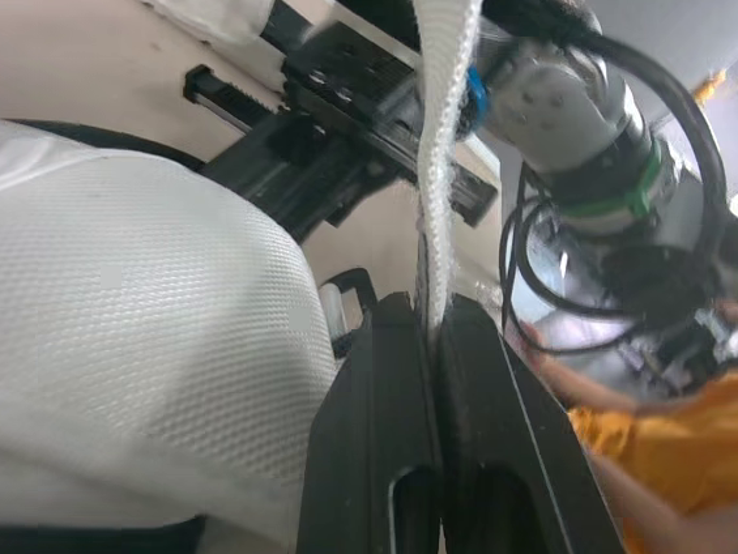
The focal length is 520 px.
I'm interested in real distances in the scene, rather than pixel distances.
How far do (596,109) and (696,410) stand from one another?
98.6cm

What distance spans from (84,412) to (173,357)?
0.014 metres

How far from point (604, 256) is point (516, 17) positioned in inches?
7.60

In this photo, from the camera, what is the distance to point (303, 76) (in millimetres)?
159

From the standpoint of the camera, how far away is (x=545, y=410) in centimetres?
6.3

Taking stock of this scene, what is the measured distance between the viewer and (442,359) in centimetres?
6.9

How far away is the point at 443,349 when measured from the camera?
0.070m

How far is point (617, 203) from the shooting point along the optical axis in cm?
25.9

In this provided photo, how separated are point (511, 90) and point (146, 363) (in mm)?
198

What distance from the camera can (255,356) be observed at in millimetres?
85

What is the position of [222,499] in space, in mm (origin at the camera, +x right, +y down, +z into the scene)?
(-20, 31, 70)

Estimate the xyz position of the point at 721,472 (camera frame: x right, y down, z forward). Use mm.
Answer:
(620, 344, 877)

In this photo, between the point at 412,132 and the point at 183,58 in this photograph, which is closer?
the point at 412,132

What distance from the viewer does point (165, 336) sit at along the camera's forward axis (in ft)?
0.253

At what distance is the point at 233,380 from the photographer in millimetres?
78

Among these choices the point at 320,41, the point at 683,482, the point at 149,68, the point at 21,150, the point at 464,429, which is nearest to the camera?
the point at 464,429

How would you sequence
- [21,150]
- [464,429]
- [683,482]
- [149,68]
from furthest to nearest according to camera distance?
[683,482], [149,68], [21,150], [464,429]

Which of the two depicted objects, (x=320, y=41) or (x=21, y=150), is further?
(x=320, y=41)

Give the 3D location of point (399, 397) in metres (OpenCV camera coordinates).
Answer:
(0.004, 0.015, 0.063)

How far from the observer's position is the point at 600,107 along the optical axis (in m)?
0.222

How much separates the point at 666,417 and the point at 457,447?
112.5cm

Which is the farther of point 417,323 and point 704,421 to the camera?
point 704,421

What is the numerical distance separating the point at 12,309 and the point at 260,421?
0.123 feet
